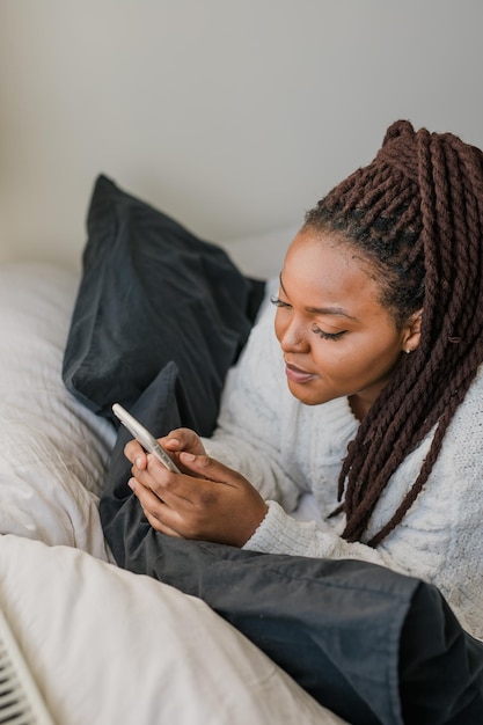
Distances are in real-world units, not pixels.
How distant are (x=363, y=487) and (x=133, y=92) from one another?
3.30ft

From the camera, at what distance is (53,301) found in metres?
1.49

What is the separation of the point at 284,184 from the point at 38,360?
84 centimetres

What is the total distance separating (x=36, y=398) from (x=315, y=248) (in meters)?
0.48

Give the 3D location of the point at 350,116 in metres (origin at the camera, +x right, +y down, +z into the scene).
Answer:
(0.24, -0.55, 1.85)

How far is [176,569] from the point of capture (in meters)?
0.93

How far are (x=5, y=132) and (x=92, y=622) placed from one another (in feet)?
3.90

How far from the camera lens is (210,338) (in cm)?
147

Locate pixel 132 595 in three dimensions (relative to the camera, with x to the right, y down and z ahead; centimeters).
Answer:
(-11, 24, 84)

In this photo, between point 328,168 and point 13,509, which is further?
point 328,168

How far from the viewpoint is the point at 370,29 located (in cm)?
177

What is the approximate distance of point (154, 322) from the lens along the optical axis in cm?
135

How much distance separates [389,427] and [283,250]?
32.4 inches

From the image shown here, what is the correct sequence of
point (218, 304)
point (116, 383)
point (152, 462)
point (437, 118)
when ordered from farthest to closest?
point (437, 118) > point (218, 304) > point (116, 383) > point (152, 462)

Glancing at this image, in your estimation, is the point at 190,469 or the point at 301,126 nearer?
the point at 190,469

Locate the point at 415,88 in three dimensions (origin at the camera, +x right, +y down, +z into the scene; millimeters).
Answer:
(389, -613, 1842)

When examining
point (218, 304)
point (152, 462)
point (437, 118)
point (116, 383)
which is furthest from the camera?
point (437, 118)

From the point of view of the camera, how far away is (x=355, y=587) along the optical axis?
790 mm

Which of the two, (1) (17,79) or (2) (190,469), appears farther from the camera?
(1) (17,79)

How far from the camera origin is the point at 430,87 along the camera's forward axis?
1.84m

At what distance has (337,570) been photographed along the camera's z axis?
84cm

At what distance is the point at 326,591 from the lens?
805mm

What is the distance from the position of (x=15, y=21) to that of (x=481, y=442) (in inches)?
46.7
